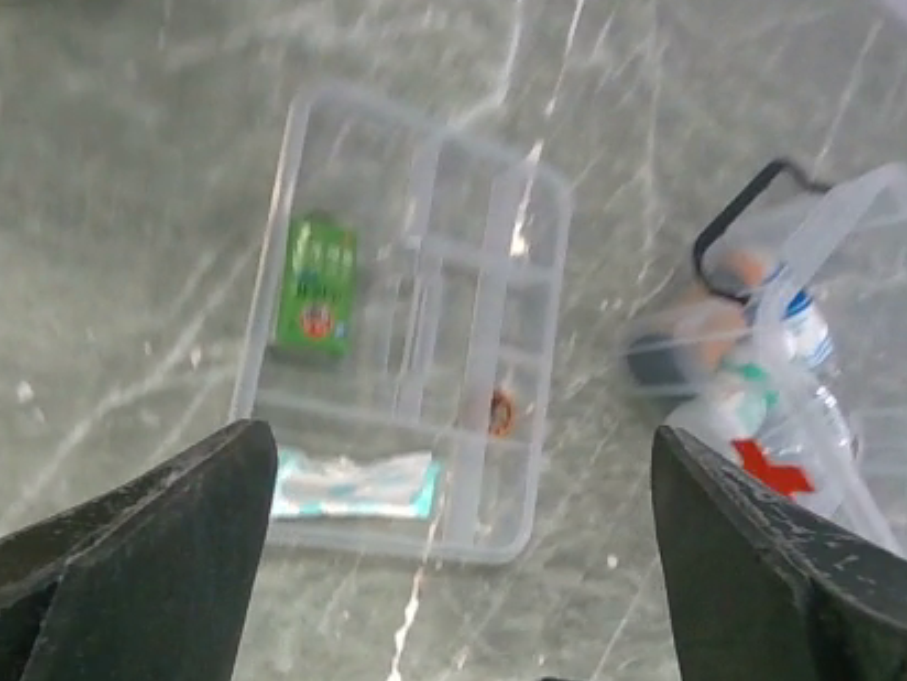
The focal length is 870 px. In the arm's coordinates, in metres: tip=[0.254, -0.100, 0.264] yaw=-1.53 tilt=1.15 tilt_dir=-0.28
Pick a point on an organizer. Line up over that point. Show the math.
Organizer: pixel (461, 221)
Where the gripper would land: (157, 475)
Error right in the image: about 0.142 m
Error up in the image: about 0.135 m
Image right, in the arm's axes = (cos(yaw), sin(yaw)) = (cos(-1.53), sin(-1.53)) = (0.041, -0.999)
Image up, in the arm's axes = (-sin(yaw), cos(yaw)) = (0.999, 0.041)
Move = error right * image right + error up * image up = 0.142 * (0.041, -0.999) + 0.135 * (0.999, 0.041) = (0.141, -0.136) m
Target = tip + move = (0.254, -0.100) + (0.141, -0.136) = (0.395, -0.236) m
Distance to move = sqrt(0.141^2 + (-0.136)^2) = 0.196 m
Already lined up (within 0.02 m)? 0.196 >= 0.02, so no
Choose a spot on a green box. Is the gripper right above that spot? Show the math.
Green box: pixel (318, 276)
Where the gripper would land: (157, 475)
Error right in the image: about 0.056 m
Error up in the image: about 0.088 m
Image right, in the arm's axes = (cos(yaw), sin(yaw)) = (cos(-1.53), sin(-1.53)) = (0.041, -0.999)
Image up, in the arm's axes = (-sin(yaw), cos(yaw)) = (0.999, 0.041)
Move = error right * image right + error up * image up = 0.056 * (0.041, -0.999) + 0.088 * (0.999, 0.041) = (0.090, -0.052) m
Target = tip + move = (0.254, -0.100) + (0.090, -0.052) = (0.344, -0.152) m
Distance to move = sqrt(0.090^2 + (-0.052)^2) = 0.104 m
Lined up (within 0.02 m)? 0.104 >= 0.02, so no
